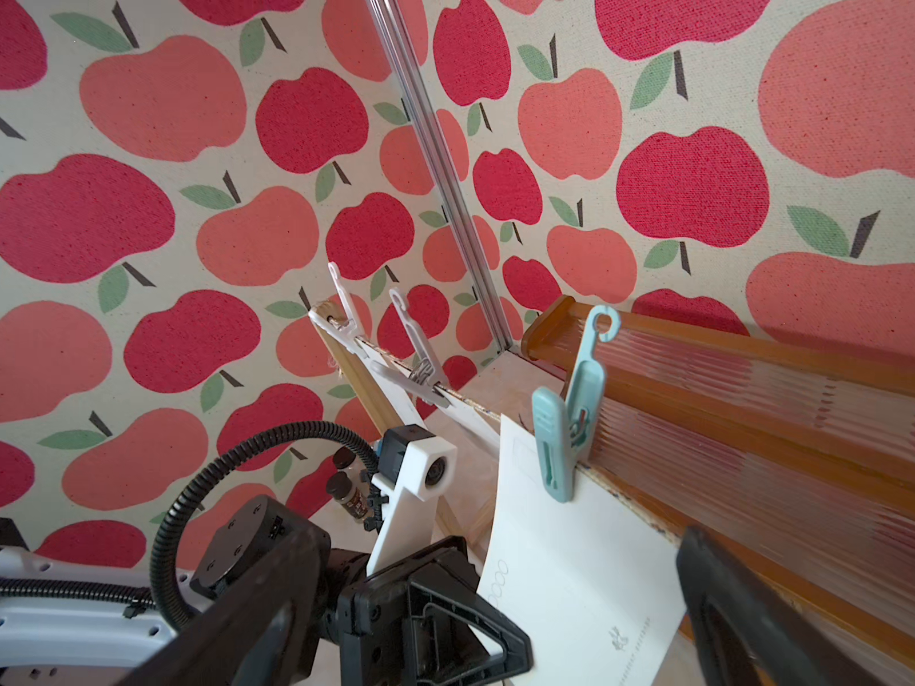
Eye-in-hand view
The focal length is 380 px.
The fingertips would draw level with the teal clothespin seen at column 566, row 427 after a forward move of 5.0 centimetres.
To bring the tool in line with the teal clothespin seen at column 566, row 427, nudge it right.
